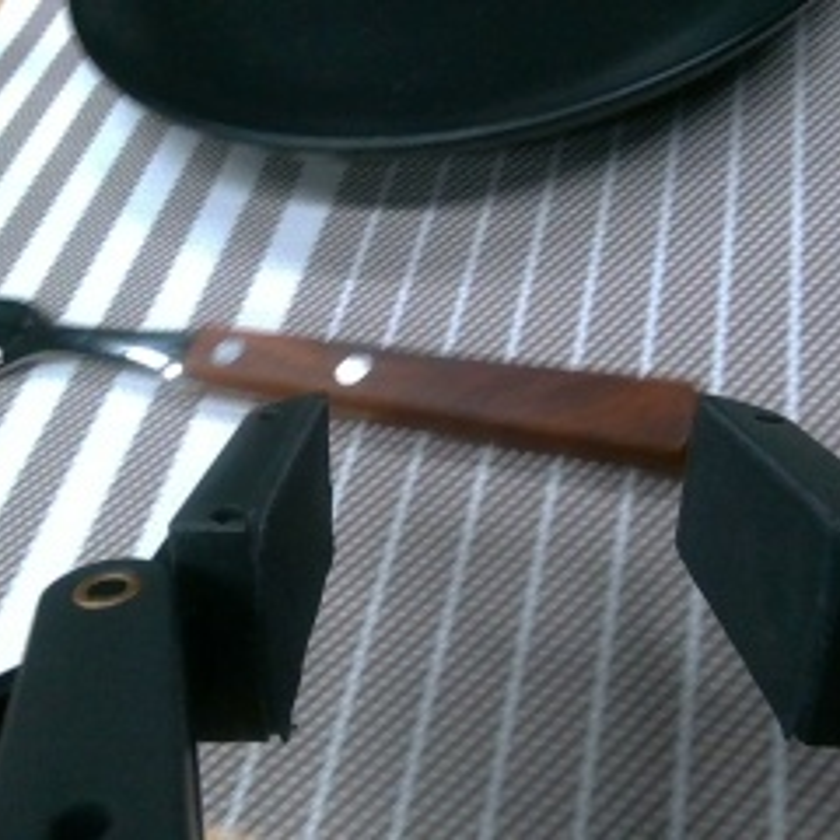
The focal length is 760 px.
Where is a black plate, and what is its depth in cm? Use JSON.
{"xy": [295, 75], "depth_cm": 18.9}
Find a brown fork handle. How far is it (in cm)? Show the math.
Pixel: (589, 414)
Endpoints: (433, 429), (445, 357)
Span in pixels = sqrt((445 - 433)**2 + (429 - 357)**2) = 73 px
Real span ~ 1.3 cm
Depth = focal length * real span / span in pixels = 760 * 1.3 / 73 = 13.5 cm
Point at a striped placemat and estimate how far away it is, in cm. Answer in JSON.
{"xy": [806, 239], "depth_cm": 14.8}
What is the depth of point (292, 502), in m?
0.082
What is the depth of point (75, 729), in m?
0.052
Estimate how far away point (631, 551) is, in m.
0.124
